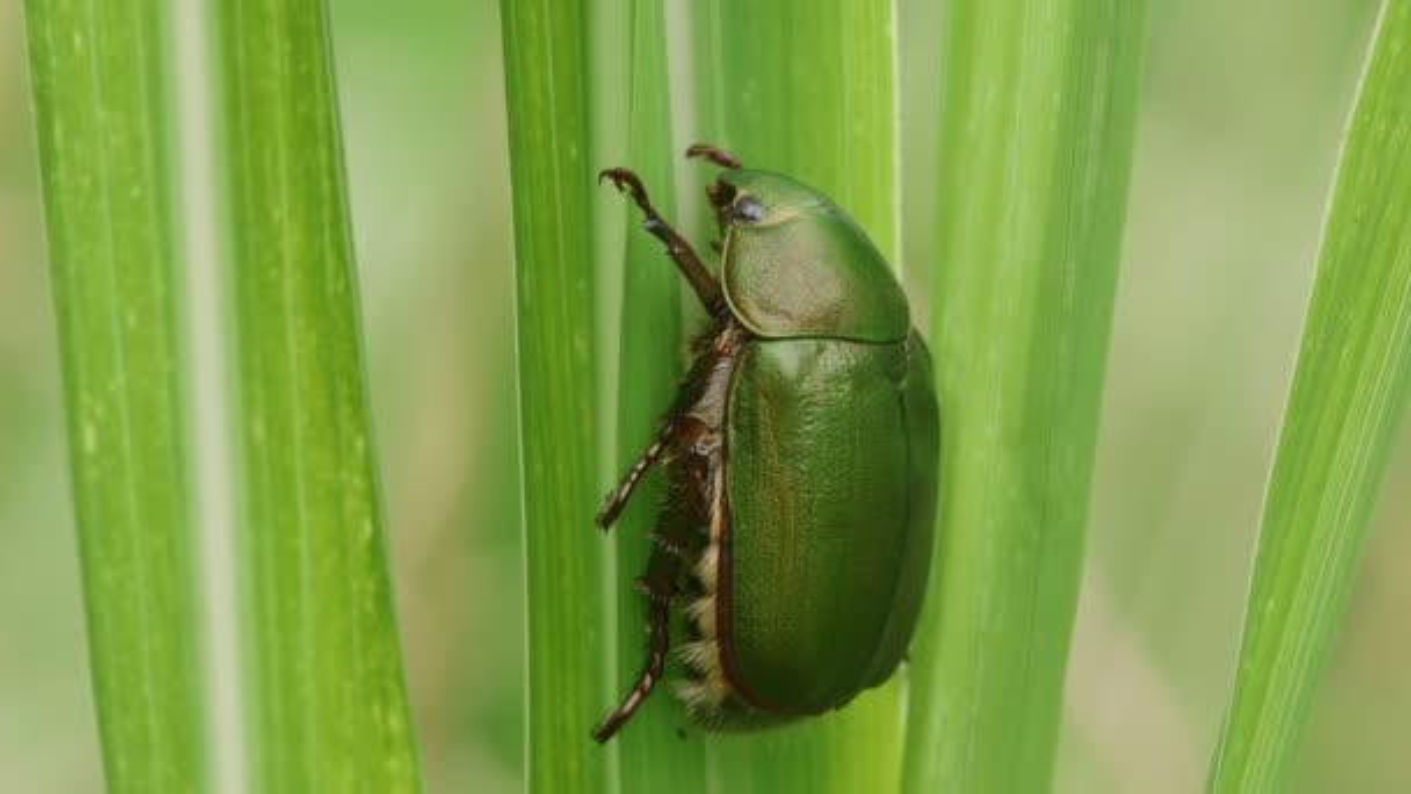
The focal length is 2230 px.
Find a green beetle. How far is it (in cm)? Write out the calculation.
Pixel: (787, 463)
Edge pixels: (778, 723), (797, 184)
Size in the image = √((797 - 778)² + (723 - 184)²) = 539 px
True size ≈ 2.0 cm
Distance = focal length · true size / size in the image = 2230 · 2.0 / 539 = 8.3 cm
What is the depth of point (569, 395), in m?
0.069
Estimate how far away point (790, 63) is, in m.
0.073
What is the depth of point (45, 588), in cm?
11.3
